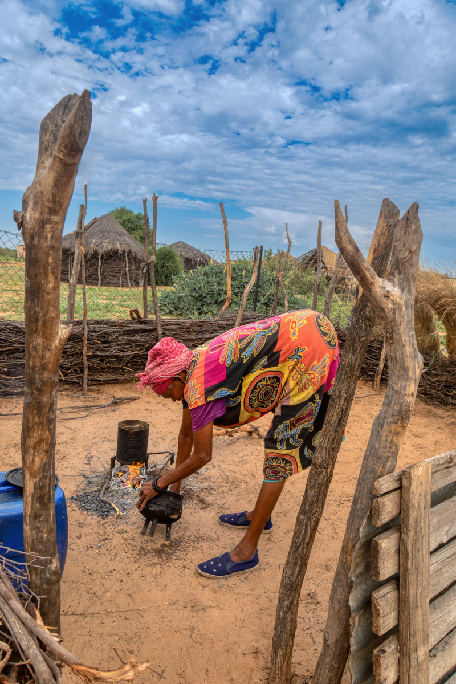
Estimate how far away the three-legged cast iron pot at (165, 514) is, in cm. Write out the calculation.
Opposite edges: (166, 490), (166, 540)
Physical span ≈ 32.2 cm
Span in pixels = 540 - 490 = 50 px
Focal length ≈ 410 px
Depth = focal length × physical span / span in pixels = 410 × 32.2 / 50 = 264.0 cm
